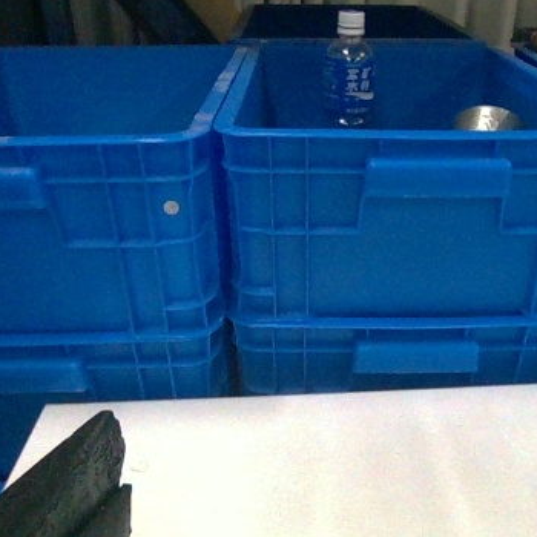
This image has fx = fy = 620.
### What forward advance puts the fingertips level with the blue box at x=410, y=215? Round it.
36 centimetres

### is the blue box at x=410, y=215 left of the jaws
no

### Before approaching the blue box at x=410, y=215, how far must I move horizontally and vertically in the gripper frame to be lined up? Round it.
6 centimetres right / 11 centimetres down

